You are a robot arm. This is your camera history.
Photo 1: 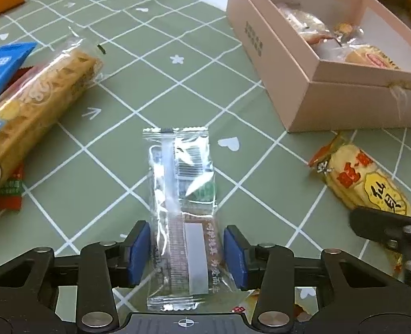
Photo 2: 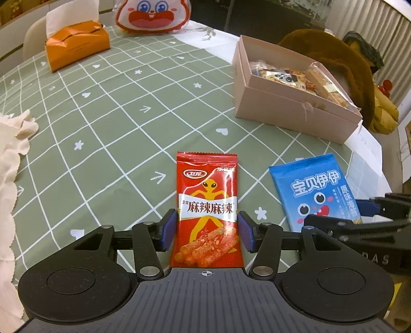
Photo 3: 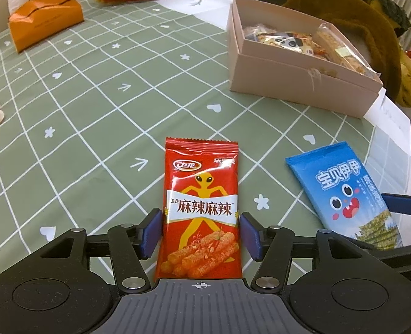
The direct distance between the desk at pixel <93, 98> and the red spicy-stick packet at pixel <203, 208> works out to 175mm.
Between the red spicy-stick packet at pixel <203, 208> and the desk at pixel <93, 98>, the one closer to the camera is the red spicy-stick packet.
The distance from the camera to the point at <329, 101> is 244mm.
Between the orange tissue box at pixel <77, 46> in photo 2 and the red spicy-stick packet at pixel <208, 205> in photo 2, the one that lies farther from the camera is the orange tissue box.
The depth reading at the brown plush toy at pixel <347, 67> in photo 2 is 477mm.
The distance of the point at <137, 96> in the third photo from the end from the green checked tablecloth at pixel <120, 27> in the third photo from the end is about 116mm.
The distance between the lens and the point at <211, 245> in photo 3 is 140mm.
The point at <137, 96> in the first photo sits 229mm from the camera.
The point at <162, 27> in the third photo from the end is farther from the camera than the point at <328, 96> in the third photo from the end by 97mm.
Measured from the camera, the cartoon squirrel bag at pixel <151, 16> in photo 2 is 363mm away.
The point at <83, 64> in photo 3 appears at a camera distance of 257mm.
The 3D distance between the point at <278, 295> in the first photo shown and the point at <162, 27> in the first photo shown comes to 294mm.
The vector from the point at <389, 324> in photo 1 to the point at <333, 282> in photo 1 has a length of 23mm.
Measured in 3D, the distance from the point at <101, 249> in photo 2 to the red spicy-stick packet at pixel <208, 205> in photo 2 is 98mm.
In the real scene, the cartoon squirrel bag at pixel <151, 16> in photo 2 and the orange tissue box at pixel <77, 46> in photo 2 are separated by 210mm, point to point.
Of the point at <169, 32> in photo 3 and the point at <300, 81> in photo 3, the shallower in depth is the point at <300, 81> in photo 3.
